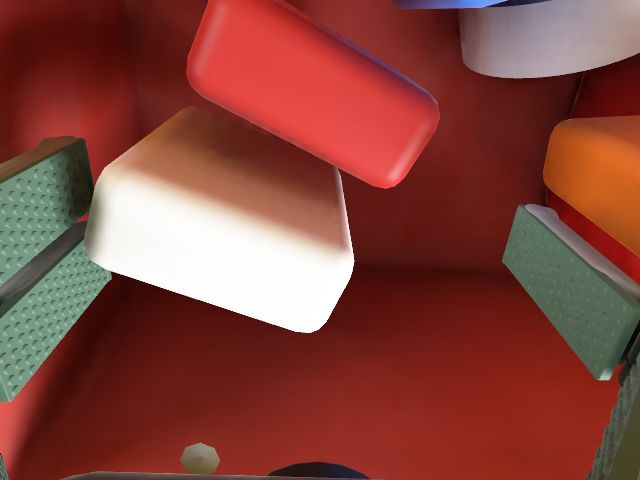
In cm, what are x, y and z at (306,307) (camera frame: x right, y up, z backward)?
(-0.5, -2.3, -15.2)

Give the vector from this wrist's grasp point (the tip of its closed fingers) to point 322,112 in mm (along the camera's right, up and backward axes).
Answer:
(6, 37, 25)

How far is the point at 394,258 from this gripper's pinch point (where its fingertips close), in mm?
200

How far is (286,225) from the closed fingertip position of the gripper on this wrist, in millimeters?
30

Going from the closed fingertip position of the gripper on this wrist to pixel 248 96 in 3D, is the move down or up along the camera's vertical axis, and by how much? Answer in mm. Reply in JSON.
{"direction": "up", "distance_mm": 42}

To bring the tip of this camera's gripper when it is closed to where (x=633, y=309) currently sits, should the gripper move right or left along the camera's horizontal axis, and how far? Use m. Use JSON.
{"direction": "right", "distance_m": 0.086}

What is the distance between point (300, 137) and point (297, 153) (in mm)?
64

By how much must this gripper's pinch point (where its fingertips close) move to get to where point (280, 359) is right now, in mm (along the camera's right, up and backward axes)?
(-19, -79, -89)

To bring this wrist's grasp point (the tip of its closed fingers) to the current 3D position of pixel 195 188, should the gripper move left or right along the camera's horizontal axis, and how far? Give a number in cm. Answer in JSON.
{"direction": "left", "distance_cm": 3.5}

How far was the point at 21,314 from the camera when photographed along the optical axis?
12.9cm

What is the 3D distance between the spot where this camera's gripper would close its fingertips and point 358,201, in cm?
16.9

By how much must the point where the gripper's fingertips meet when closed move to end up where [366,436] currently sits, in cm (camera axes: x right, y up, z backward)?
(2.8, -10.5, -4.4)

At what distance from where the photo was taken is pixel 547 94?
30.3 centimetres

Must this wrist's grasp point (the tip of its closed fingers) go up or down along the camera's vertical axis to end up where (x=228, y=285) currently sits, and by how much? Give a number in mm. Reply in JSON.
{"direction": "down", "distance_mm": 22}

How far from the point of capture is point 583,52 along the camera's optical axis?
0.20 meters

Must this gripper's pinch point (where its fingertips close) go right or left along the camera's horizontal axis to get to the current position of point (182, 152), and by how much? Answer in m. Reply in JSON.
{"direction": "left", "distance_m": 0.046}

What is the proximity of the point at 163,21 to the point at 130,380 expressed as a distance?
0.725ft

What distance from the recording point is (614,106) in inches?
10.30

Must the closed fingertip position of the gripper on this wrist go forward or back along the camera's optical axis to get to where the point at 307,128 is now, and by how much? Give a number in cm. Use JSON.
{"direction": "back", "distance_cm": 2.3}

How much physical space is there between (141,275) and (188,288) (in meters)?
0.02
